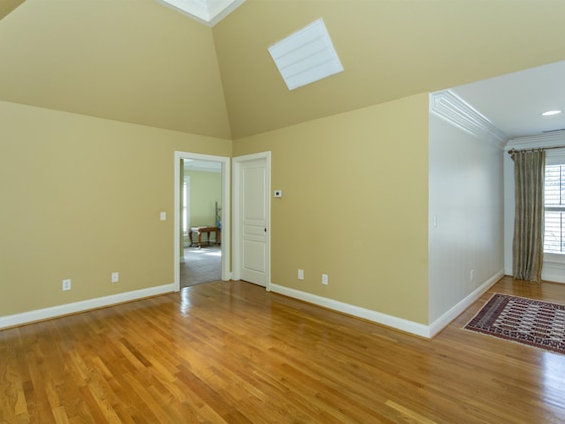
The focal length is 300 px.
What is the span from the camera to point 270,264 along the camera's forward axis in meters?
4.67

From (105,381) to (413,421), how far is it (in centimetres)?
220

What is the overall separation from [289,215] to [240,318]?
5.15ft

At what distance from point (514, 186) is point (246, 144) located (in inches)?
191

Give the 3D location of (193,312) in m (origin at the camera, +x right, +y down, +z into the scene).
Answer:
(-1.11, 1.25, 3.76)

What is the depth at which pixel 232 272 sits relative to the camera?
530 centimetres

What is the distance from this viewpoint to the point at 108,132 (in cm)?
399

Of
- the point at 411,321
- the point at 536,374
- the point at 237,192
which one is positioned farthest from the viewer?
the point at 237,192

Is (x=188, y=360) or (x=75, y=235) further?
(x=75, y=235)

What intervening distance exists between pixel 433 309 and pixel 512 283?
3.10 meters

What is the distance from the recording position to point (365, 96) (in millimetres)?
3273

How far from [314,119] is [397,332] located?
9.01 ft

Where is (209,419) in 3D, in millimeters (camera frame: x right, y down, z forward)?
(-461, 1305, 1893)

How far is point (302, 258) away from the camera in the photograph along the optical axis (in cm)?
419

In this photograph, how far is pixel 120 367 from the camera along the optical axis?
249 cm

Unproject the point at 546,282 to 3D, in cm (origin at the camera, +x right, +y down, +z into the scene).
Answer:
(453, 121, 503)

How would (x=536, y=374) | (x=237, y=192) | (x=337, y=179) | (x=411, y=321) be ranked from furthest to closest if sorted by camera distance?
1. (x=237, y=192)
2. (x=337, y=179)
3. (x=411, y=321)
4. (x=536, y=374)

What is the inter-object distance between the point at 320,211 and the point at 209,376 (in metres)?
2.32

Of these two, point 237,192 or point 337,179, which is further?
point 237,192

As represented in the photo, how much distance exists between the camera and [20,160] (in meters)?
3.38

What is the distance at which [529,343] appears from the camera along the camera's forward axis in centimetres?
284

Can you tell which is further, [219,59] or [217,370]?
[219,59]

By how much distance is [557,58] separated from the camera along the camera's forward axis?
7.35ft
